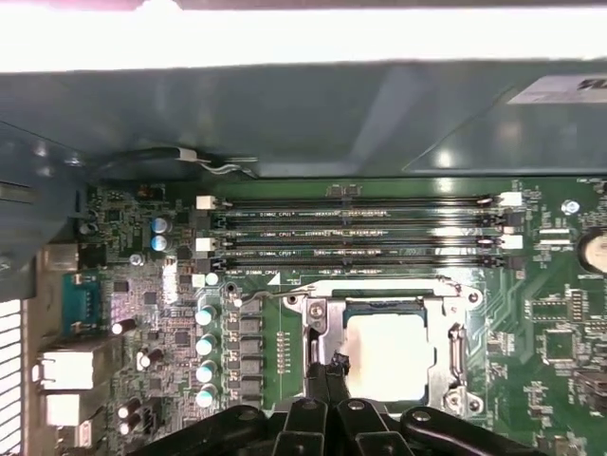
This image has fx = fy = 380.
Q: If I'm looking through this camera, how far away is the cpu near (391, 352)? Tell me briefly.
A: Estimated at 19 centimetres.
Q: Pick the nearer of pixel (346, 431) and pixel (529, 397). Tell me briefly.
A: Pixel (346, 431), I think.
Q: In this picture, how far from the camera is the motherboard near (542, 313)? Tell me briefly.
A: Somewhere near 20 centimetres.
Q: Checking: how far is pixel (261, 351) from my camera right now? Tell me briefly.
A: 20 centimetres, roughly.
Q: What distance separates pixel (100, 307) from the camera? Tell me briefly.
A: Looks like 20 centimetres.
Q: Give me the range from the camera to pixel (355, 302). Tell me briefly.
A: I'd say 19 centimetres.
